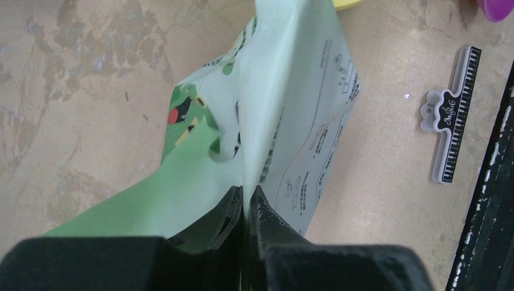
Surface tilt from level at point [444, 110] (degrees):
22
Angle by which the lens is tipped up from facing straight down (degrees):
6
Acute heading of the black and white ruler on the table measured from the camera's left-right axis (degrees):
79
